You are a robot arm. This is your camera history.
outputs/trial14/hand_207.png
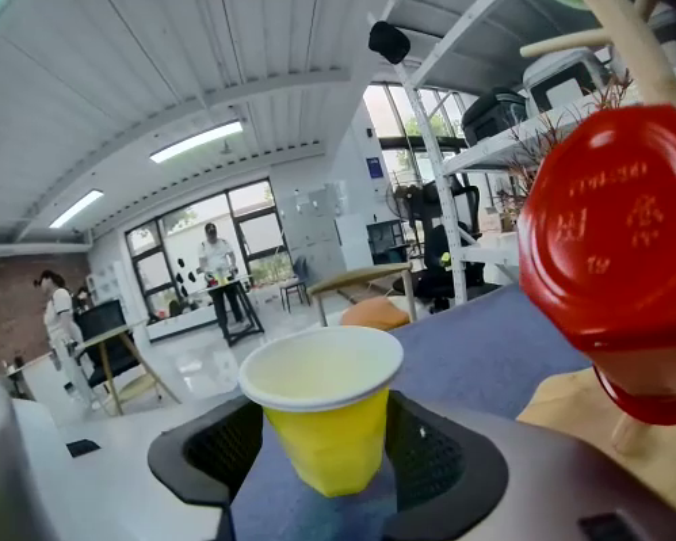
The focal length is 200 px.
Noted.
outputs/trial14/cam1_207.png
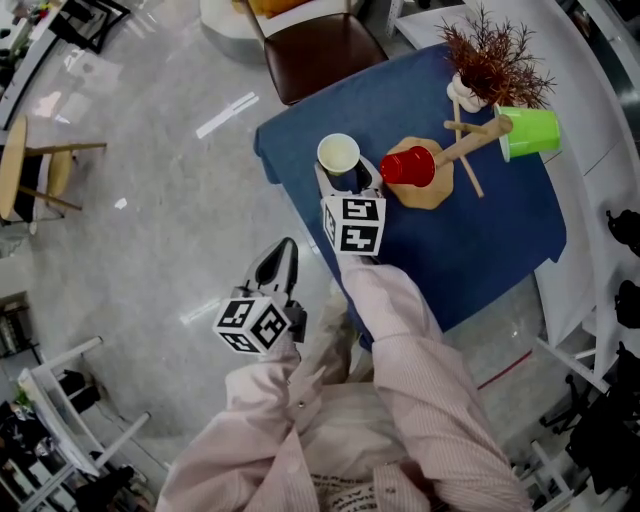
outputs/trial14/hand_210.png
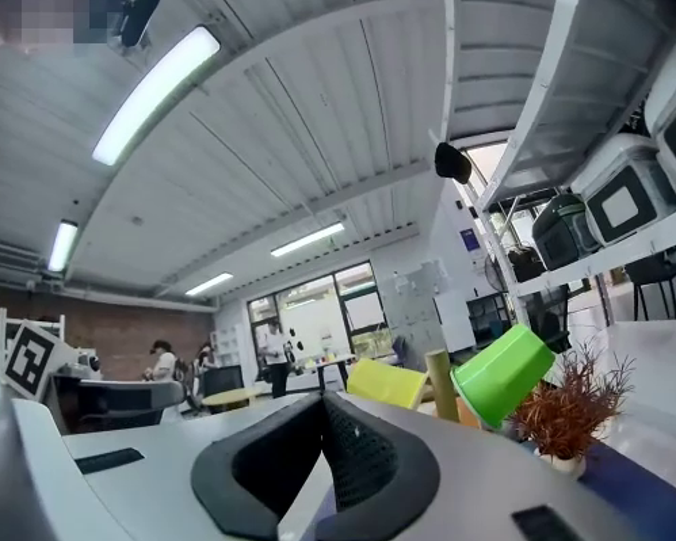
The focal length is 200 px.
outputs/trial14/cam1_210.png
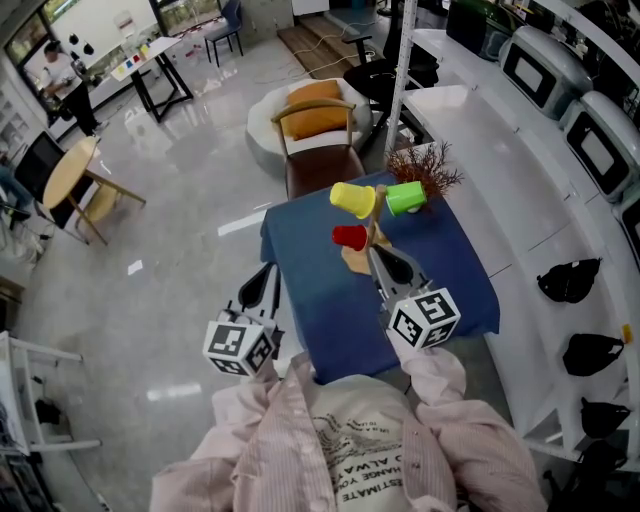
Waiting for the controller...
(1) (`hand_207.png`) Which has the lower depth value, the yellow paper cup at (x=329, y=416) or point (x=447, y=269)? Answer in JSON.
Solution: {"estimate": "yellow paper cup at (x=329, y=416)"}
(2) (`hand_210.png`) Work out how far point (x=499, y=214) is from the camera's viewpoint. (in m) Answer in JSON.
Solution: {"estimate_m": 3.96}
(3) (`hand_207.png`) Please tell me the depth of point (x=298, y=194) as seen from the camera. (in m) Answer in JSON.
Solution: {"estimate_m": 3.42}
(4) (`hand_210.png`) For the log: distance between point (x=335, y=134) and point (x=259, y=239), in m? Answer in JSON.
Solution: {"estimate_m": 1.76}
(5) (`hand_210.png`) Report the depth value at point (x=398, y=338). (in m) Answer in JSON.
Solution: {"estimate_m": 3.24}
